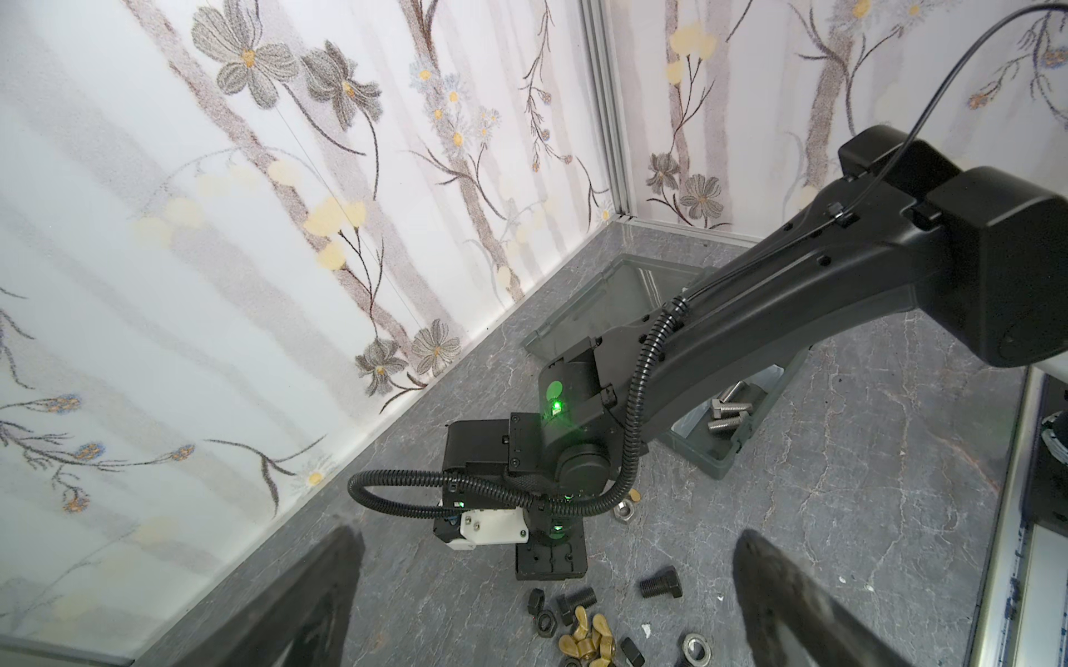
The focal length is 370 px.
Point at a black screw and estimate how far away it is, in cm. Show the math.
Position in the image: (662, 585)
Endpoints: (640, 592), (679, 580)
Apparent span = sqrt((679 - 640)^2 + (592 - 580)^2) = 41 px
Actual span ≈ 4.1 cm
Depth = focal length * actual span / apparent span = 370 * 4.1 / 41 = 37.0 cm
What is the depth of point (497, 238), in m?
0.75
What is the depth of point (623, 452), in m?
0.23
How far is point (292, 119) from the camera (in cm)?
48.0
